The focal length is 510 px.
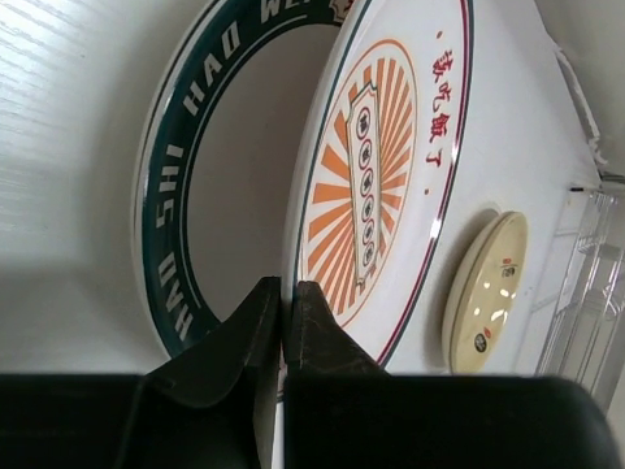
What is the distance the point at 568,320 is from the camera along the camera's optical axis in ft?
2.755

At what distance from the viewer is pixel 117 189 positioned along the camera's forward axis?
157 mm

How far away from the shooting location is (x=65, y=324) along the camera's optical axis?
0.156 m

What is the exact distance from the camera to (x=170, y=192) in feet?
0.488

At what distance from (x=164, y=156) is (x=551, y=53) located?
42.9 cm

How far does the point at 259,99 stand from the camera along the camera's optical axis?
0.179 meters

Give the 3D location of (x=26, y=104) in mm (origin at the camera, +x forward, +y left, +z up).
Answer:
(130, 74, 34)

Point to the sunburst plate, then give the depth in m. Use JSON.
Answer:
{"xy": [386, 137], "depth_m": 0.215}

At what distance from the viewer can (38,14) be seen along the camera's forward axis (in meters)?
0.126

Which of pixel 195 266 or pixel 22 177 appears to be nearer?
pixel 22 177

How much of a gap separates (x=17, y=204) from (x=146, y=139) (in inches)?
1.52

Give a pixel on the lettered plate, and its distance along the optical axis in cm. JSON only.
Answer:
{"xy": [173, 163], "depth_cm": 14.5}

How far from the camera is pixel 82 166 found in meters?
0.147

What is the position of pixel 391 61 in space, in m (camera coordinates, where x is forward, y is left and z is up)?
(0.200, -0.031, 0.068)

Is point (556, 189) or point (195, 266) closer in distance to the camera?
point (195, 266)

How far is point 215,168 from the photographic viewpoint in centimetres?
17.3

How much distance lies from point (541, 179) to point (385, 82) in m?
0.408

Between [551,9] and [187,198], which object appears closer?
[187,198]

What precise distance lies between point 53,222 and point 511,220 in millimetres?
376
